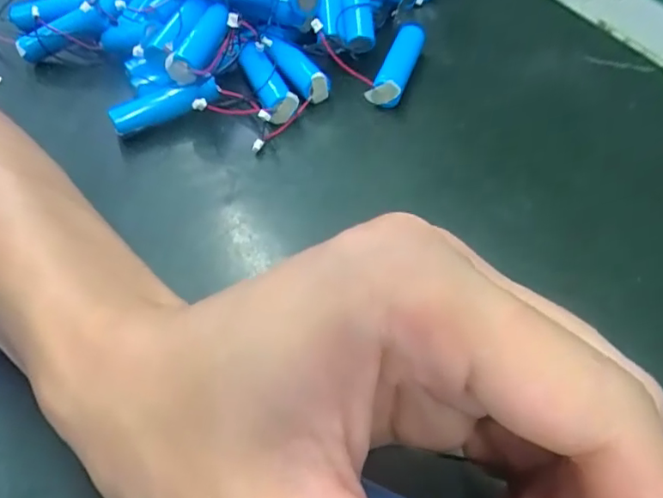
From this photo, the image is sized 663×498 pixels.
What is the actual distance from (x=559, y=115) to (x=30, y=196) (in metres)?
0.21

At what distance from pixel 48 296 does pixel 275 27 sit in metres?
0.19

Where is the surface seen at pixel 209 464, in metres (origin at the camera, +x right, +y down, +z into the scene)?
(-0.019, 0.034, 0.089)

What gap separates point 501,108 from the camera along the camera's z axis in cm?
25.5

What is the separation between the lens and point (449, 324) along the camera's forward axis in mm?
85

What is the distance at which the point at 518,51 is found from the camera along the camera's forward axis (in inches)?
10.86

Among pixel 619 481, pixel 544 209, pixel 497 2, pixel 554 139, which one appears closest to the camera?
pixel 619 481

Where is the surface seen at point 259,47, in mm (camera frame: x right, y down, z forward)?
(-34, -96, 267)

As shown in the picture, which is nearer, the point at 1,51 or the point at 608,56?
the point at 608,56

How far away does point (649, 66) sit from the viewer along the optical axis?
0.27 metres

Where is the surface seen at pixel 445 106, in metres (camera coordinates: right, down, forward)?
(0.052, -0.065, 0.253)

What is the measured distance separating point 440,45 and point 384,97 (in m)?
0.05

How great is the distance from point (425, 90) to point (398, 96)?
1.9 centimetres

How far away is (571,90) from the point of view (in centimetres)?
25.8

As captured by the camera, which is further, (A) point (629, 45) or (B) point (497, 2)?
(B) point (497, 2)

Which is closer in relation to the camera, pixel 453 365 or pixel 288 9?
pixel 453 365

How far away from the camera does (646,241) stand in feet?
0.67

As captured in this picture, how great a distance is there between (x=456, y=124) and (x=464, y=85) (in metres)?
0.02

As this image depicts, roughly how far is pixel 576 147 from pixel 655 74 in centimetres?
6.6

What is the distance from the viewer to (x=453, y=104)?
253 mm

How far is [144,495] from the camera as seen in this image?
0.318 feet

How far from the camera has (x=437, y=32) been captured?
0.983ft

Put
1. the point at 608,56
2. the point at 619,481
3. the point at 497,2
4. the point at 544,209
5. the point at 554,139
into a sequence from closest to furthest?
the point at 619,481
the point at 544,209
the point at 554,139
the point at 608,56
the point at 497,2
